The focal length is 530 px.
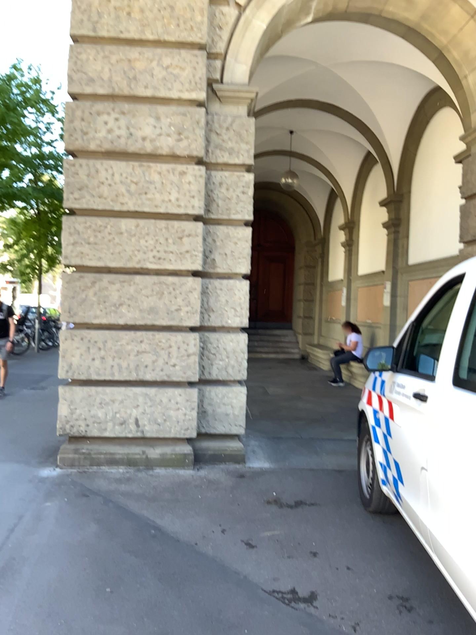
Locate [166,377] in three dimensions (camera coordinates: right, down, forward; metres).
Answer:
(-0.66, 0.56, 4.86)

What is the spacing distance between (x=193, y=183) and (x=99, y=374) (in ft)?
6.32

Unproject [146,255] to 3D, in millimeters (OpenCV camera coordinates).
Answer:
(-834, -541, 4793)

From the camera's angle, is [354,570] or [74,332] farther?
[74,332]

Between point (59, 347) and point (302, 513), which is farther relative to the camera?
point (59, 347)

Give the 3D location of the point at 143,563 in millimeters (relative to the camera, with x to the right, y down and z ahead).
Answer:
(-546, 1419, 3059)

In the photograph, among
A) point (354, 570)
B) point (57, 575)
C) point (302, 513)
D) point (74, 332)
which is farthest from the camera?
point (74, 332)

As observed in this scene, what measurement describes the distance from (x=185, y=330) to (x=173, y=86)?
7.13 ft

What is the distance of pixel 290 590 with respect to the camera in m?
2.84

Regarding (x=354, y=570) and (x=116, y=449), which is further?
(x=116, y=449)

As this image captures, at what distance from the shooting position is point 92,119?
4.71 meters

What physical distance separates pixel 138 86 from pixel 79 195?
1.10 meters

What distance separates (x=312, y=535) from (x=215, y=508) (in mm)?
783

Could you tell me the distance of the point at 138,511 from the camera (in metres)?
3.84

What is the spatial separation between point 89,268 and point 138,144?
1.19 m

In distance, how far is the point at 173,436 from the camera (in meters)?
4.88

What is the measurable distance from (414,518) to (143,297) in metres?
2.94

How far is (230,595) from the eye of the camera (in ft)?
9.06

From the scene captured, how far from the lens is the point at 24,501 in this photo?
3.91 meters

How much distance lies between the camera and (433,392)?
8.22ft

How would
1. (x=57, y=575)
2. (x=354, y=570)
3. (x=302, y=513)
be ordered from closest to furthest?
(x=57, y=575) → (x=354, y=570) → (x=302, y=513)

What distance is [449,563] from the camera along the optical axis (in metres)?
2.30

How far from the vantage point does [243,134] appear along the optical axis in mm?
4957
